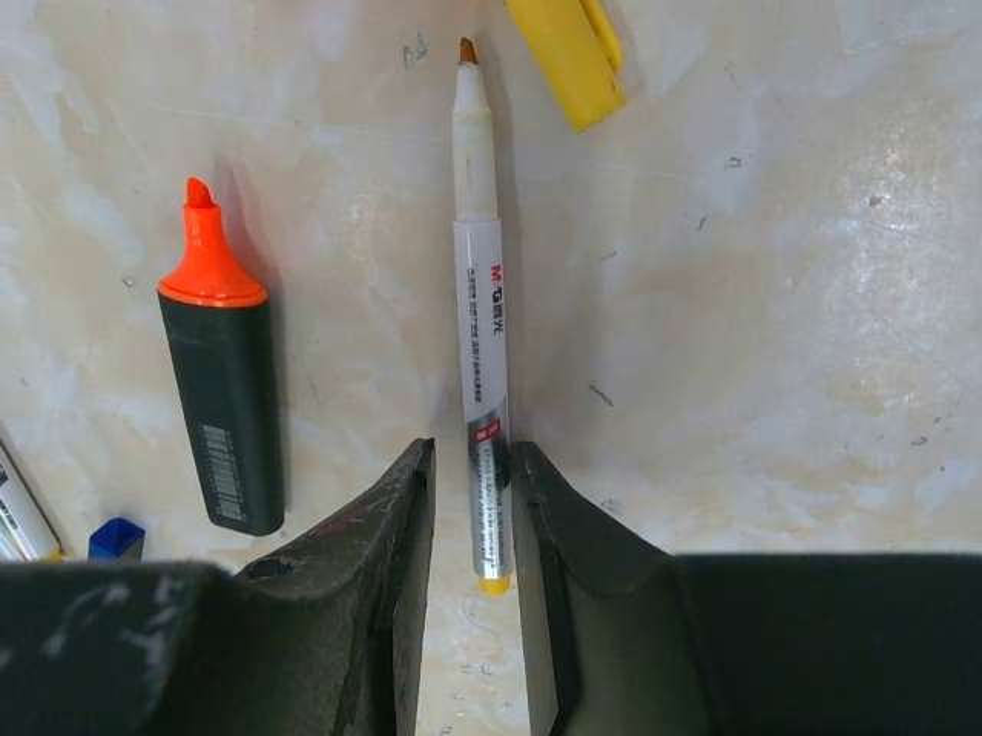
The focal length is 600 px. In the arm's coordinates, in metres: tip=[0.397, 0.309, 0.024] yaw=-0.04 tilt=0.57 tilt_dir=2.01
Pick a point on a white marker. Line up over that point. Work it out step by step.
White marker: at (476, 184)
Spot straight below the gripper: (475, 454)
Gap right in the image ≈ 0.000 m
Gap up in the image ≈ 0.064 m
Image right, in the arm's axes = (cos(yaw), sin(yaw)) = (cos(-0.04), sin(-0.04)) = (0.999, -0.040)
Image up, in the arm's axes = (-sin(yaw), cos(yaw)) = (0.040, 0.999)
Move = gap right × image right + gap up × image up = 0.000 × (0.999, -0.040) + 0.064 × (0.040, 0.999) = (0.003, 0.064) m
New position = tip + move = (0.397, 0.309) + (0.003, 0.064) = (0.400, 0.373) m
Length of the move = √(0.003² + 0.064²) = 0.064 m
Lined up to begin with (within 0.02 m)? 0.064 ≥ 0.02, so no
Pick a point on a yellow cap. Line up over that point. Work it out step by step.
Yellow cap: at (571, 37)
Spot straight below the gripper: (475, 454)
Gap right in the image ≈ 0.018 m
Gap up in the image ≈ 0.090 m
Image right, in the arm's axes = (cos(yaw), sin(yaw)) = (cos(-0.04), sin(-0.04)) = (0.999, -0.040)
Image up, in the arm's axes = (-sin(yaw), cos(yaw)) = (0.040, 0.999)
Move = gap right × image right + gap up × image up = 0.018 × (0.999, -0.040) + 0.090 × (0.040, 0.999) = (0.022, 0.089) m
New position = tip + move = (0.397, 0.309) + (0.022, 0.089) = (0.419, 0.398) m
Length of the move = √(0.022² + 0.089²) = 0.092 m
Lined up to begin with (within 0.02 m)? 0.092 ≥ 0.02, so no
